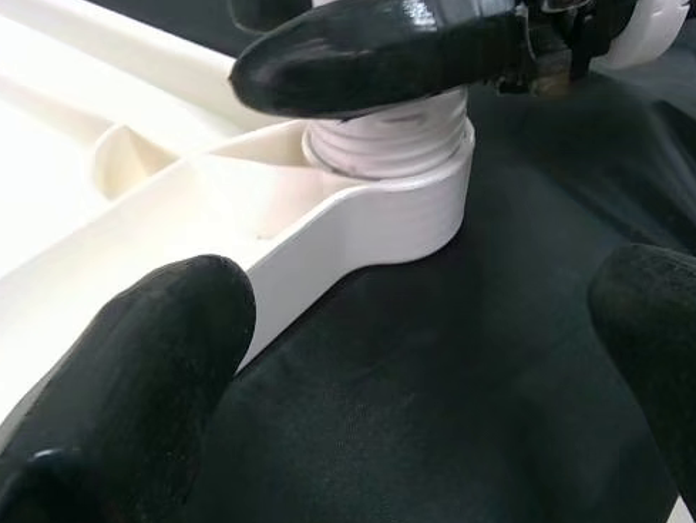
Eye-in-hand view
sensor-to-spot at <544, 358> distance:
14.5 centimetres
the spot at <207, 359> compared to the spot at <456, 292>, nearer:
The spot at <207, 359>
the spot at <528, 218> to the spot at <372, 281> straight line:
5.5 centimetres
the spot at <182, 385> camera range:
7.3 centimetres
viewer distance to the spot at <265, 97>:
12.4 centimetres
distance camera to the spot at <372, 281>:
17.0 centimetres
